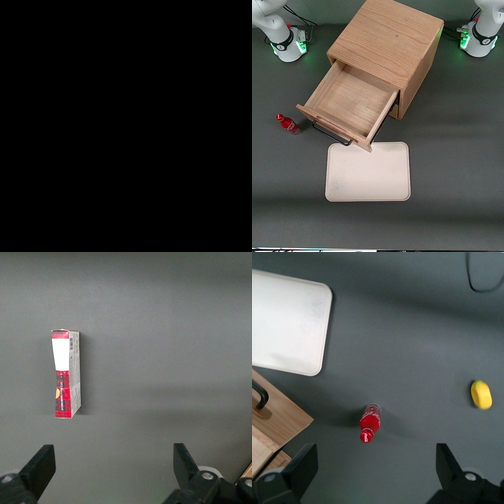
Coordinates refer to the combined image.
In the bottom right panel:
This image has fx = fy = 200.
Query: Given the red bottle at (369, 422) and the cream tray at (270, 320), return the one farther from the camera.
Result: The cream tray
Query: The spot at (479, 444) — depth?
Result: Roughly 63.3 cm
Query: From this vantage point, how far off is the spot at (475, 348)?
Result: Roughly 58.9 cm
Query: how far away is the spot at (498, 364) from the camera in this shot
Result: Roughly 59.2 cm
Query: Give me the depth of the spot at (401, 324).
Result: Roughly 59.0 cm
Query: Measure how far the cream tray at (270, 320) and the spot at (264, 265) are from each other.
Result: Roughly 15.2 cm
